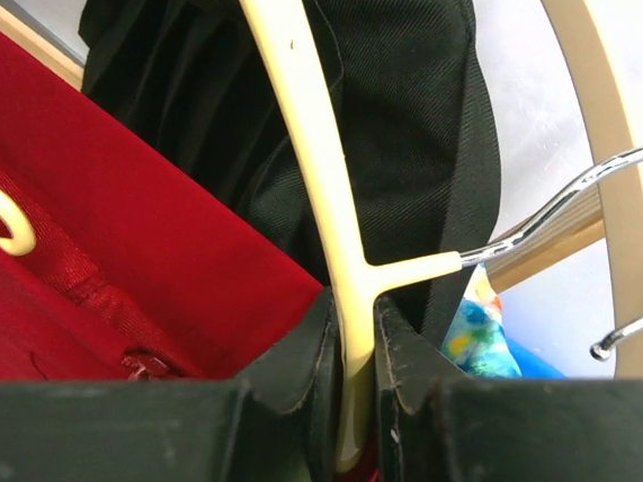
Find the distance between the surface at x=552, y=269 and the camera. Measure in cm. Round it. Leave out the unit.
55
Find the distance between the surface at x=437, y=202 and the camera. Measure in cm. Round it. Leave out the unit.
14
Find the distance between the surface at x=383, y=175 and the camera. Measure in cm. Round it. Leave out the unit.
15
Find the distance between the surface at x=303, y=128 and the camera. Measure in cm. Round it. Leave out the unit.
9
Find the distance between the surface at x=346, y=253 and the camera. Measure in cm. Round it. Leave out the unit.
10
